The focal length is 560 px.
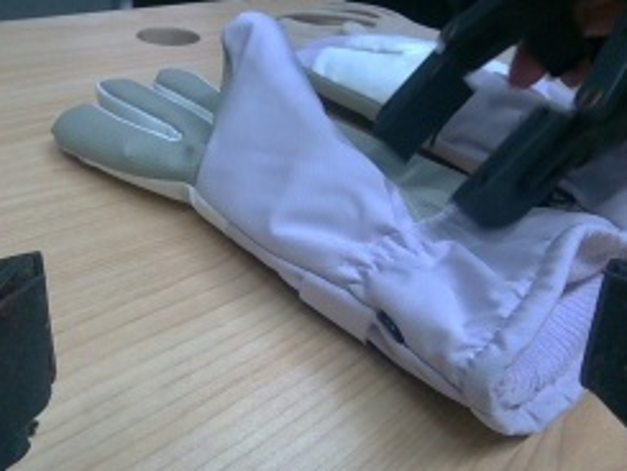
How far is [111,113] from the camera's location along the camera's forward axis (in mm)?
253

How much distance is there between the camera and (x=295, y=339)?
181mm

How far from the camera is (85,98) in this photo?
0.321 m

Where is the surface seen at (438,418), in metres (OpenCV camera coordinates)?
(0.036, 0.053, 0.163)

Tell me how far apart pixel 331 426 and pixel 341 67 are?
229 millimetres

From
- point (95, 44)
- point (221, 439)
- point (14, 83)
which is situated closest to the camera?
point (221, 439)

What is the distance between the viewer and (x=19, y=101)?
307 millimetres

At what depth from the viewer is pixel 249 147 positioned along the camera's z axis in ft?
0.672

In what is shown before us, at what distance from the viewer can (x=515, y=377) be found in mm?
148

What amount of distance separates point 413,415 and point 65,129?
0.195 meters

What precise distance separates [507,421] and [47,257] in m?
0.162

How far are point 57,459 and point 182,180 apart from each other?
0.122 metres

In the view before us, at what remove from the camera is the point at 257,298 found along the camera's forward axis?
196 millimetres

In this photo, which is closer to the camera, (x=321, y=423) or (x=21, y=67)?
(x=321, y=423)

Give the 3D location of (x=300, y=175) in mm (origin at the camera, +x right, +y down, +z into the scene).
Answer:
(-5, -20, 192)

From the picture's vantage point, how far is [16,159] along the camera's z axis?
0.252 metres

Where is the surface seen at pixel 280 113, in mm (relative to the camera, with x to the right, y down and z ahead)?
(-12, -44, 203)

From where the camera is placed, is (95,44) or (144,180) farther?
(95,44)

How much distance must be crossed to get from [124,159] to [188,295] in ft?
0.255

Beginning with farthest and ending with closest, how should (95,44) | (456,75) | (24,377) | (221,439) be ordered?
(95,44) → (456,75) → (221,439) → (24,377)

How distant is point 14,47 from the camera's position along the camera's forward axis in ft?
1.247

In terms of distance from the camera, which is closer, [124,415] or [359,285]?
[124,415]

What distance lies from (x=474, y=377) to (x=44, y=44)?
0.385m
